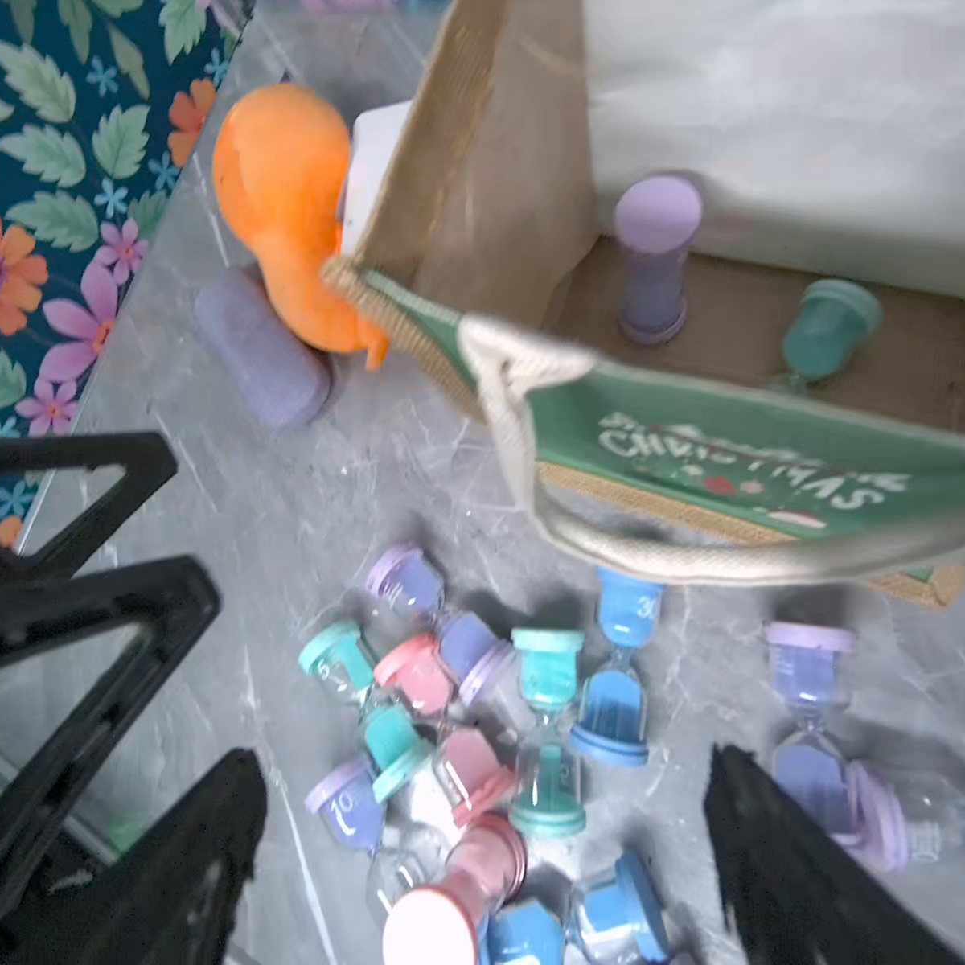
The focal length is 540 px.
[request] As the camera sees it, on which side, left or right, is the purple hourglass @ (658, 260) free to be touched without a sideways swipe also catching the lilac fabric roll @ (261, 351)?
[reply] Right.
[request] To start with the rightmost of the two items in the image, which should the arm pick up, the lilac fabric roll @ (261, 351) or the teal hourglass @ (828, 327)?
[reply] The teal hourglass.
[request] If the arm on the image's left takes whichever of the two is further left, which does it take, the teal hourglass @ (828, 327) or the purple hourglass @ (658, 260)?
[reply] The purple hourglass.
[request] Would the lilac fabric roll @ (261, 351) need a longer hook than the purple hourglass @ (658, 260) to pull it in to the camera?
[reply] Yes.
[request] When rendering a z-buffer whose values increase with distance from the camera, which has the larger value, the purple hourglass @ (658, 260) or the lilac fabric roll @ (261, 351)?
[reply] The lilac fabric roll.
